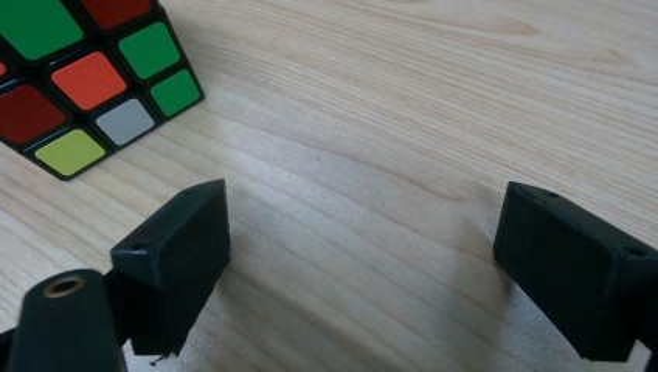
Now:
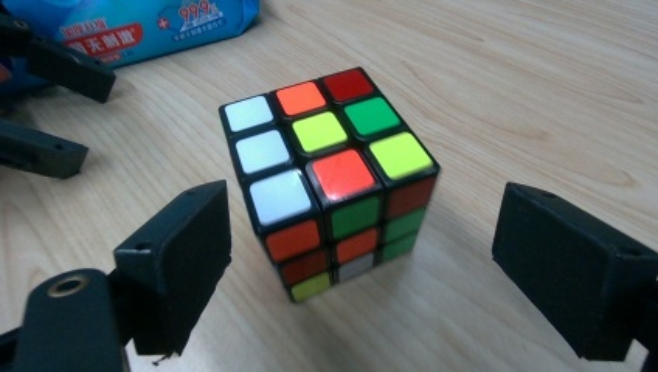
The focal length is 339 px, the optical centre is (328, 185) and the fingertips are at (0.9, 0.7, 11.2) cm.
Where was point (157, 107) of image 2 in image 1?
out of view
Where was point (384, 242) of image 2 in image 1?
[140, 81]
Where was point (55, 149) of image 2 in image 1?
out of view
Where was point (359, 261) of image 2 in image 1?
[122, 113]
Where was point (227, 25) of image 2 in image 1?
out of view
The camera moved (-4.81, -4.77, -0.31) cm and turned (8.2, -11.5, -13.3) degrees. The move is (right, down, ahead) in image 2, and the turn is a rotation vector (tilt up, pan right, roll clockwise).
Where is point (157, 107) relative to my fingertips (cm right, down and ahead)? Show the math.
Same point in image 1: out of view, so can't triangulate
Estimated depth ≈ 20.7 cm
Right of the camera = (x - centre x) · depth / focal length = (157 - 328) · 20.7 / 339 = -10.4 cm
Down from the camera = (y - centre y) · depth / focal length = (107 - 185) · 20.7 / 339 = -4.8 cm
From the fingertips = (right, down, depth) - fingertips = (-10.4, -4.8, 20.7) - (0.9, 0.7, 11.2) = (-11.3, -5.5, 9.5) cm
Is that point where the fingertips would close? no
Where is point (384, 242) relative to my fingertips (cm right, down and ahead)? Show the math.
Same point in image 1: (140, 81)
Lens distortion: small
With the camera's turn undone = (140, 81) rotated by (-8.2, 11.5, 13.3) degrees = (245, 109)
Shift in x = 245 - 384 = -139 px
Pixels from centre = 245 - 328 = -83 px
Depth = (focal length · move right - pixels from centre · move ahead) / shift = (339 · (-4.81) - (-83) · (-0.31)) / (-139) = (-1630.59 - 25.73) / (-139) = -1656.32 / (-139) = 11.9 cm
Right of the camera = (x - centre x) · depth / focal length = (384 - 328) · 11.9 / 339 = 2.0 cm
Down from the camera = (y - centre y) · depth / focal length = (242 - 185) · 11.9 / 339 = 2.0 cm
From the fingertips = (right, down, depth) - fingertips = (2.0, 2.0, 11.9) - (0.9, 0.7, 11.2) = (1.1, 1.3, 0.7) cm
Is that point where the fingertips would close? maybe
